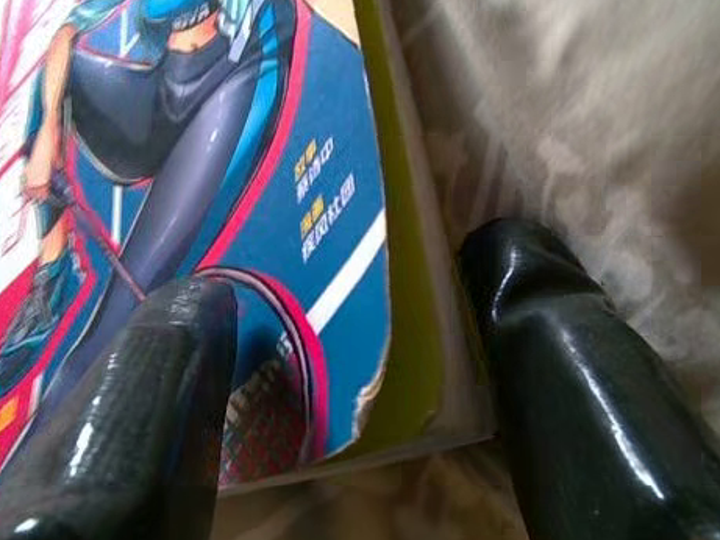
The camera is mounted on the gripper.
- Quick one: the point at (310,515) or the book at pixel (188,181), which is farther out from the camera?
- The book at pixel (188,181).
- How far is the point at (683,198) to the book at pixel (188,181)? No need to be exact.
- Approx. 4 in.
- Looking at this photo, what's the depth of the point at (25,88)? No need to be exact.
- Approx. 8 in.
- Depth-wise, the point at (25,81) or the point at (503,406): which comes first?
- The point at (503,406).
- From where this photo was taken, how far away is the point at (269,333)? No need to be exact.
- Approx. 4 in.
